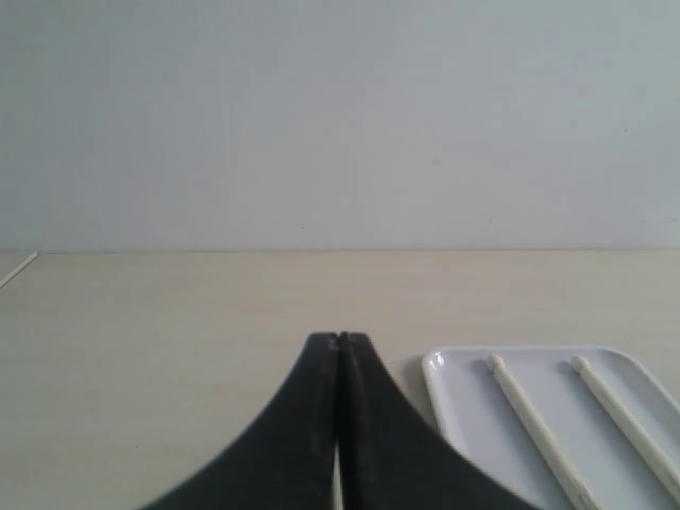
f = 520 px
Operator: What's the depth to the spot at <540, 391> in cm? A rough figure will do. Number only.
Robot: 44
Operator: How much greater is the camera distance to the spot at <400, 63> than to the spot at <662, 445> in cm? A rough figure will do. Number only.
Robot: 20
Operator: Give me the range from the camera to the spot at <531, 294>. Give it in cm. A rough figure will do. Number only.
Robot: 60
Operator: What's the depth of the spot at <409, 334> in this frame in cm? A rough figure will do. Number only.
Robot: 52
